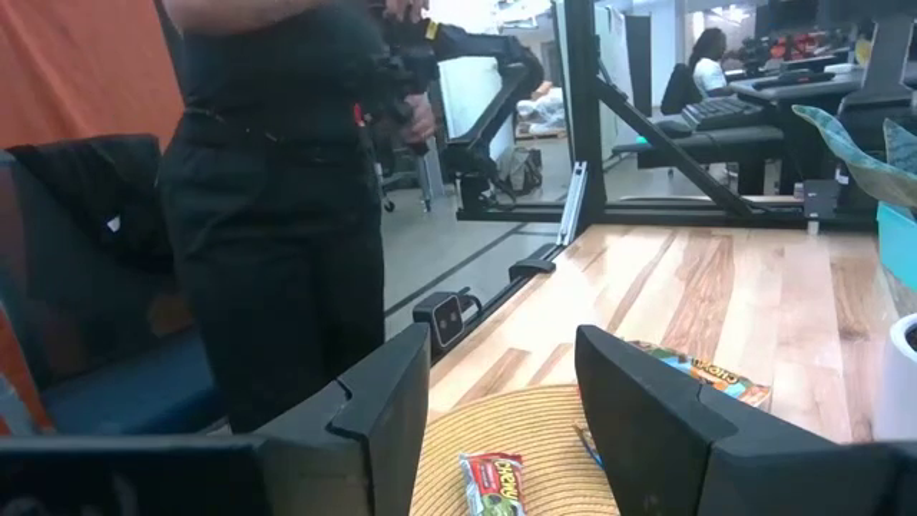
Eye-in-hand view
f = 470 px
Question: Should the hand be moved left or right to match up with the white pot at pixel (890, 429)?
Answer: right

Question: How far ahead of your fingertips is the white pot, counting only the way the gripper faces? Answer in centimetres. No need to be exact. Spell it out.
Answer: thirteen centimetres

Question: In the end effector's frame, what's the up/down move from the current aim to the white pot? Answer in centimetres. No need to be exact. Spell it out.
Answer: thirteen centimetres down

